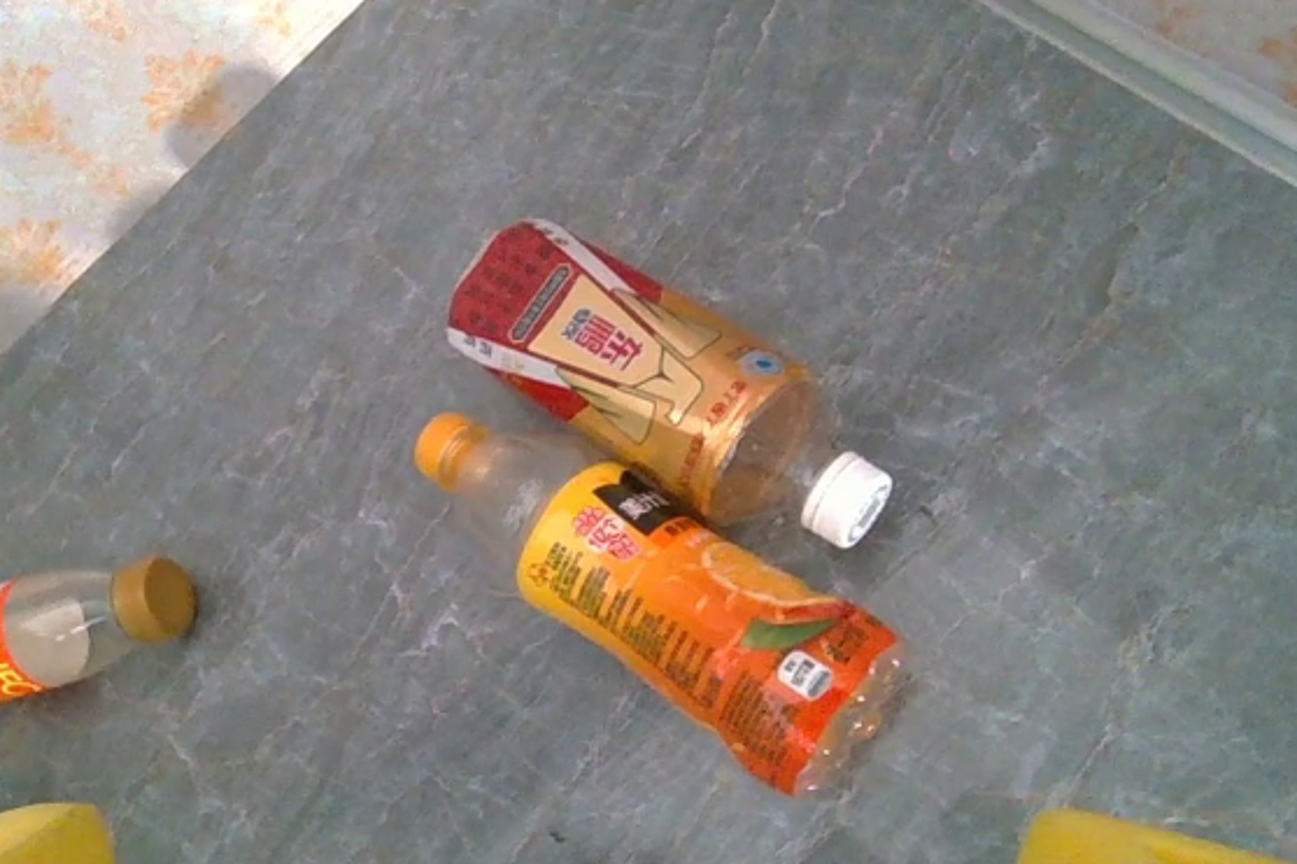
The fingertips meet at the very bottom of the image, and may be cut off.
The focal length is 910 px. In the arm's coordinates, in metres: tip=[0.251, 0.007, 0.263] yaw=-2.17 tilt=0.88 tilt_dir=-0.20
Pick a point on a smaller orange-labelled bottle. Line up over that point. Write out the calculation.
Smaller orange-labelled bottle: pixel (10, 641)
Where the gripper would land: (878, 832)
Offset right in the picture ≈ -0.373 m
Offset up in the picture ≈ 0.085 m
Picture right, in the arm's axes = (cos(yaw), sin(yaw)) = (cos(-2.17), sin(-2.17)) = (-0.564, -0.826)
Picture up, in the arm's axes = (-sin(yaw), cos(yaw)) = (0.826, -0.564)
Move = offset right * picture right + offset up * picture up = -0.373 * (-0.564, -0.826) + 0.085 * (0.826, -0.564) = (0.281, 0.260) m
Target = tip + move = (0.251, 0.007) + (0.281, 0.260) = (0.532, 0.267) m
Distance to move = sqrt(0.281^2 + 0.260^2) = 0.383 m
Already lined up (within 0.02 m)? 0.383 >= 0.02, so no
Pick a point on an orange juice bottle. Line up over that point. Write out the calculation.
Orange juice bottle: pixel (776, 664)
Where the gripper would land: (878, 832)
Offset right in the picture ≈ -0.016 m
Offset up in the picture ≈ 0.048 m
Picture right, in the arm's axes = (cos(yaw), sin(yaw)) = (cos(-2.17), sin(-2.17)) = (-0.564, -0.826)
Picture up, in the arm's axes = (-sin(yaw), cos(yaw)) = (0.826, -0.564)
Move = offset right * picture right + offset up * picture up = -0.016 * (-0.564, -0.826) + 0.048 * (0.826, -0.564) = (0.049, -0.014) m
Target = tip + move = (0.251, 0.007) + (0.049, -0.014) = (0.300, -0.007) m
Distance to move = sqrt(0.049^2 + (-0.014)^2) = 0.051 m
Already lined up (within 0.02 m)? 0.051 >= 0.02, so no
